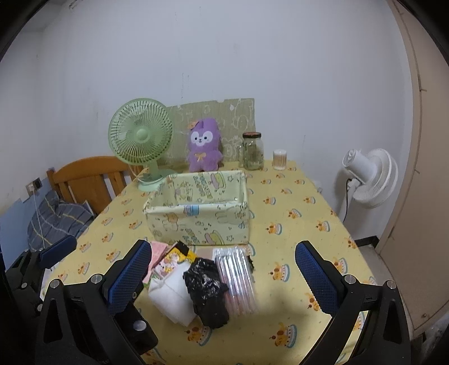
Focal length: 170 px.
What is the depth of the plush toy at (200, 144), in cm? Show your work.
Real size ≈ 11.6 cm
Opposite edges: (189, 146), (218, 143)
Size in pixels = √((218 - 189)² + (146 - 143)²) = 29 px
Distance = focal length · real size / size in pixels = 170 · 11.6 / 29 = 68.0 cm
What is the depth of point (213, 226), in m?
0.308
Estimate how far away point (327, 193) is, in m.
0.818
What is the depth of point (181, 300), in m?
0.203
